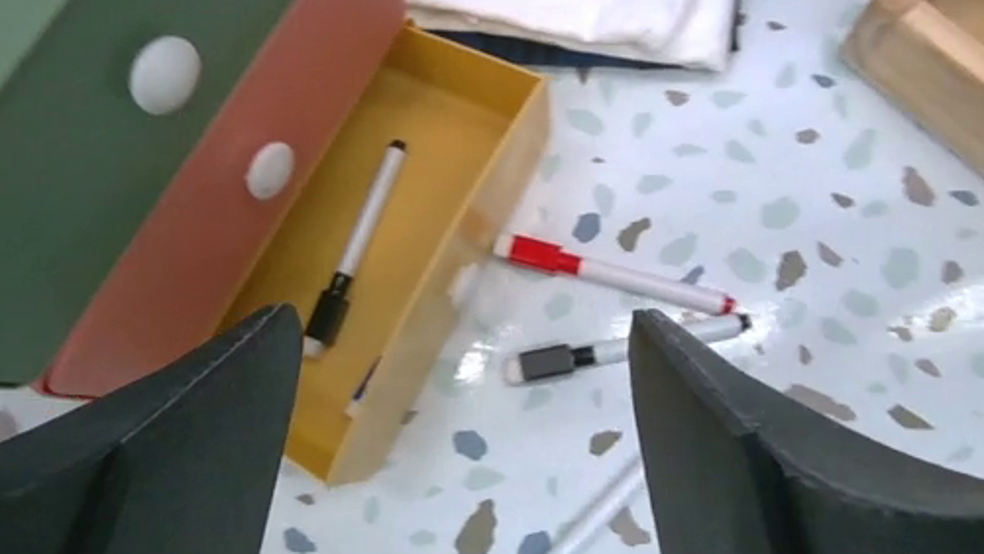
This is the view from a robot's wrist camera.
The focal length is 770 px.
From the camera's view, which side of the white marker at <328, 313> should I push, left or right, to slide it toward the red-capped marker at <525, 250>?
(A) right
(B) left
(B)
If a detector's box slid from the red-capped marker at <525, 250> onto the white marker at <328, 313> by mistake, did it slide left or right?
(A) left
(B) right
(A)
